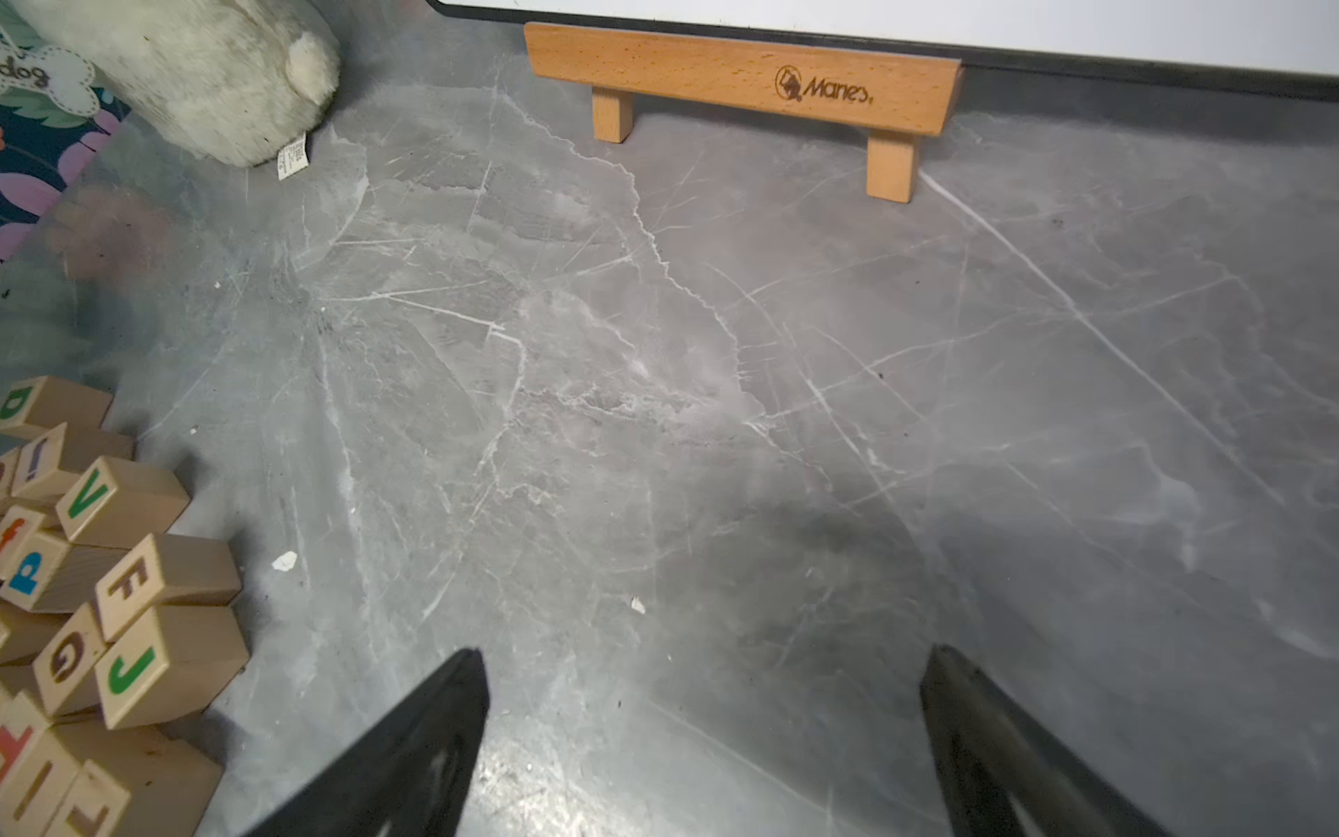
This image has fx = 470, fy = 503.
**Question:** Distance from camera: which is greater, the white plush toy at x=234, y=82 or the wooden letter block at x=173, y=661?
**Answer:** white plush toy

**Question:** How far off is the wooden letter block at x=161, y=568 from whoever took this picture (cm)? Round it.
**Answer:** 20

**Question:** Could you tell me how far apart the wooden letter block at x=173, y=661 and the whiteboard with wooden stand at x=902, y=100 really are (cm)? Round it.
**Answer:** 33

